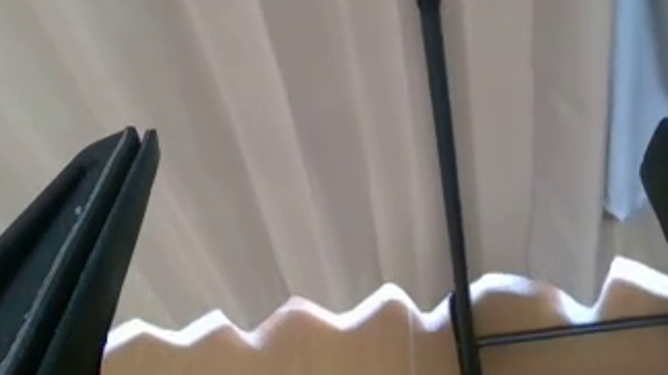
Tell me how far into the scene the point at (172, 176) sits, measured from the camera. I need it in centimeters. approximately 107.6 centimeters
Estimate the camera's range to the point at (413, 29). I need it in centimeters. approximately 92.4 centimeters
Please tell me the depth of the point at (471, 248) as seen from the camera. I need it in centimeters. approximately 131.5 centimeters
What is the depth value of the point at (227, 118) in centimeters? approximately 106.7 centimeters
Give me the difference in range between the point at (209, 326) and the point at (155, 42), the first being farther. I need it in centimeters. approximately 45.9 centimeters
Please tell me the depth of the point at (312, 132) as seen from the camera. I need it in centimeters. approximately 104.3 centimeters
